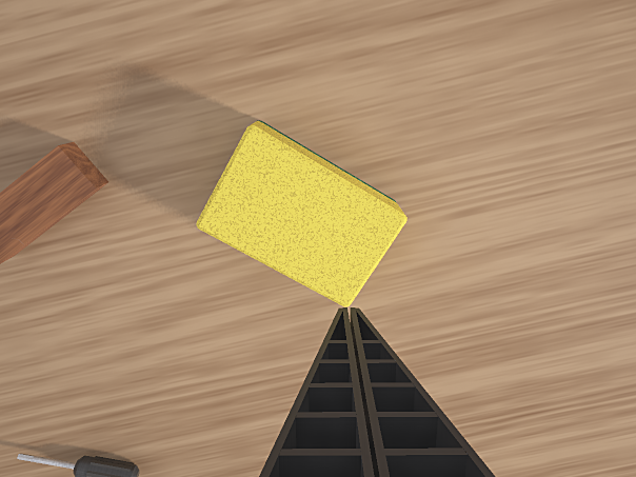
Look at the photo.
Find the distance between the sponge seen at [301, 214] and the camera. [centimetres] A rough figure will do. Tell me briefly.
=> About 24 cm from the camera.
How far off is the block seen at [39, 200] from whoever took this picture, in centimetres? A rough figure will do. Tell me briefly.
=> Roughly 25 cm from the viewpoint.
If I drew a straight line from the sponge seen at [301, 214] to the screwdriver seen at [95, 470], how long would it be, in centimetres? A rough figure will do. Tell me briefly.
=> About 23 cm apart.
Out of the screwdriver seen at [95, 470] and the point at [254, 117], which one is the farther away? Answer in a sentence.
=> That would be the screwdriver seen at [95, 470].
Compare the point at [629, 409] with the point at [420, 41]: which one is closer to the camera? Answer in a sentence.
=> It looks like the point at [420, 41] is nearer.
Compute the norm of the vector from the block seen at [39, 200] to the point at [420, 41]. [centimetres] A rough figure will do. Answer in a sentence.
=> My estimate is 22 cm.
